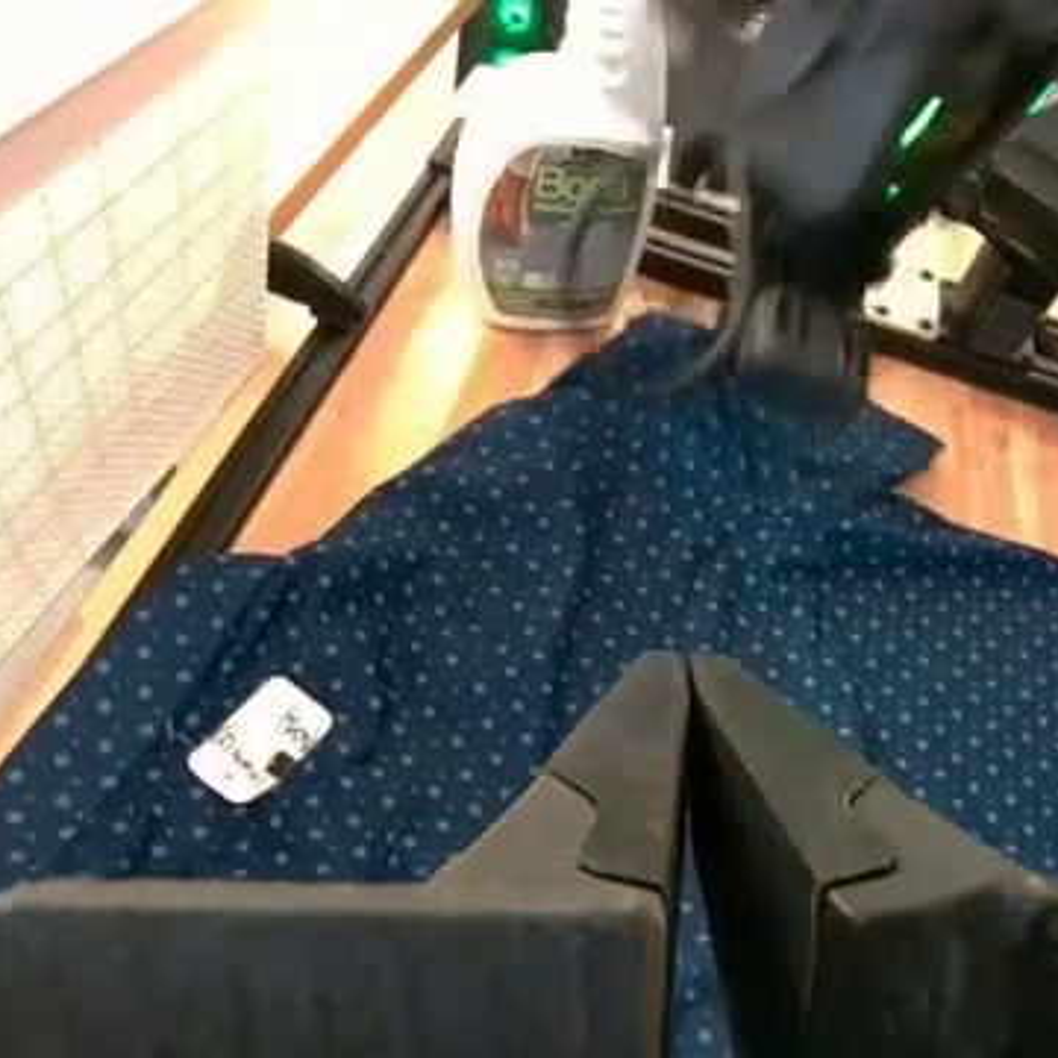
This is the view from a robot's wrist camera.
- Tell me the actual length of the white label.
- 51 millimeters
